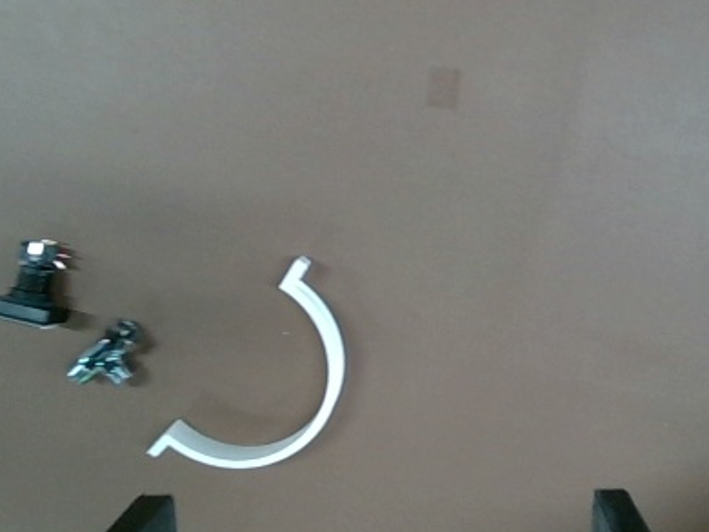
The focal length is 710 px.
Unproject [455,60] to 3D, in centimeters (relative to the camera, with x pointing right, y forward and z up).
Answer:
(7.5, 51.1, 15.2)

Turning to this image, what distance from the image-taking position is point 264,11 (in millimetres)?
523

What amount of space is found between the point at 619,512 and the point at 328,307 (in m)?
0.427

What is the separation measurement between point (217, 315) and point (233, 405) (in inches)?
2.93

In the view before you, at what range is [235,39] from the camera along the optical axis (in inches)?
20.82

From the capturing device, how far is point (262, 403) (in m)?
0.572

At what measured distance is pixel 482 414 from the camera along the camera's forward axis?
553 millimetres

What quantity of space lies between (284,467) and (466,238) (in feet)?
0.771

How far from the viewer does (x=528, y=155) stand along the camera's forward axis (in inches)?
20.30

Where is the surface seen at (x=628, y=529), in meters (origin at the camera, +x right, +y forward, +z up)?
(0.050, 0.125, -0.048)

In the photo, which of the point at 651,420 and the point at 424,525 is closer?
the point at 651,420

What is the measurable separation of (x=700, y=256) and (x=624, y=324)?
77mm

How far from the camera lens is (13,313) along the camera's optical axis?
56.2 cm

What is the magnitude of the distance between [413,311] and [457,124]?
147 millimetres

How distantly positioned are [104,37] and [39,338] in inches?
9.47

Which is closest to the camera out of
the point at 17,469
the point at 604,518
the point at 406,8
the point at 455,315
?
the point at 604,518

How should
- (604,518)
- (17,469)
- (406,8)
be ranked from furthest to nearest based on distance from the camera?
(17,469) > (406,8) > (604,518)

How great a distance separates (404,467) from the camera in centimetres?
56.7

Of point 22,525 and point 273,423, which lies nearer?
point 273,423

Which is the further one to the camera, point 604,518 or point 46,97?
point 46,97

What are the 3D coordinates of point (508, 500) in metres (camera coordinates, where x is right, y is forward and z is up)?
(0.124, 0.561, -0.188)

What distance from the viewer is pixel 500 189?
522 mm

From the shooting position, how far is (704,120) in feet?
1.624
